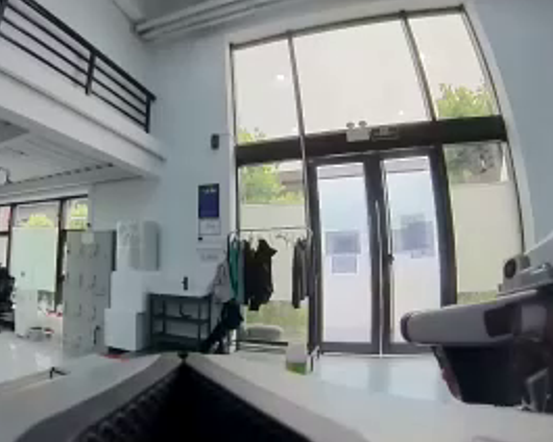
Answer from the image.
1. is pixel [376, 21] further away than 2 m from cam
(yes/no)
yes
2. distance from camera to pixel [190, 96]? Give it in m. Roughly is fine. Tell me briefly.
The distance between the lens and pixel [190, 96] is 4.2 m.
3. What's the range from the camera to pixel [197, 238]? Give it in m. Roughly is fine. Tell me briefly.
From the viewpoint of this photo, pixel [197, 238] is 3.9 m away.
